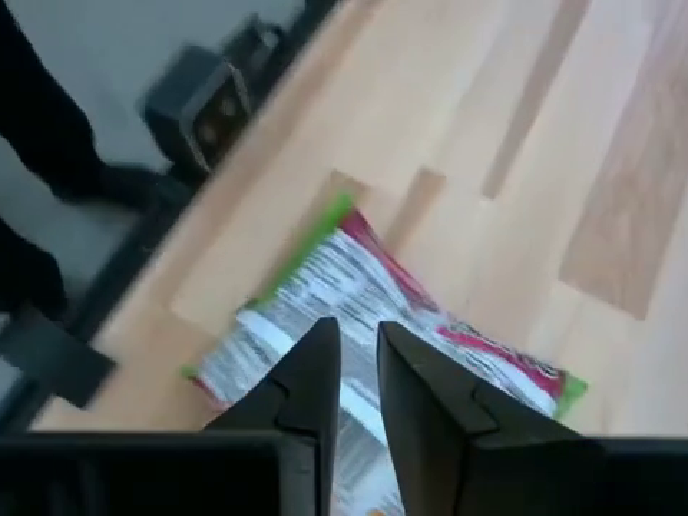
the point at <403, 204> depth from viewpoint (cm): 25.8
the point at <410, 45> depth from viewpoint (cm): 30.0
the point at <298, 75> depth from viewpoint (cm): 28.9
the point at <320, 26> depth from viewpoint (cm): 30.3
